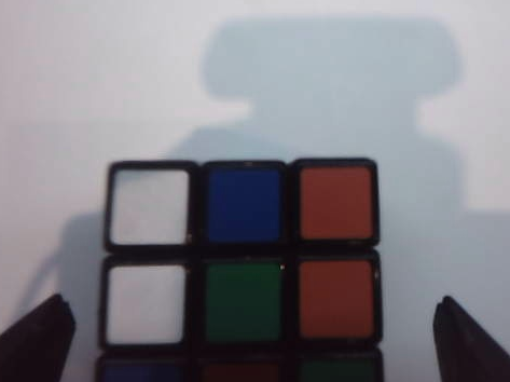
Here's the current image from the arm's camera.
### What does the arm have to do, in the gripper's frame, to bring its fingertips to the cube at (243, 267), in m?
0.003 m to the left, then 0.004 m up, then 0.008 m forward.

